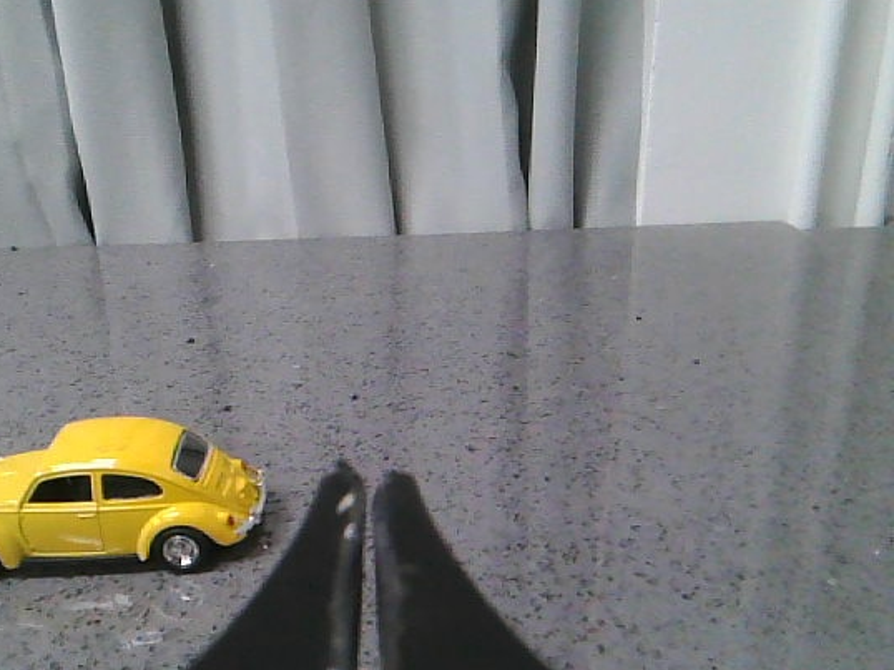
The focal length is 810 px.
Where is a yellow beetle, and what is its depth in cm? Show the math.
Location: (138, 487)
Edges: (92, 420), (98, 556)
Apparent size = sqrt((98 - 92)^2 + (556 - 420)^2) = 136 px
Actual size: about 4.5 cm
Depth = focal length * actual size / apparent size = 810 * 4.5 / 136 = 26.8 cm
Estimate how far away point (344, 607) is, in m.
0.080
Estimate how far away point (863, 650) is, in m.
0.225
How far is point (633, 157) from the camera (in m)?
0.633
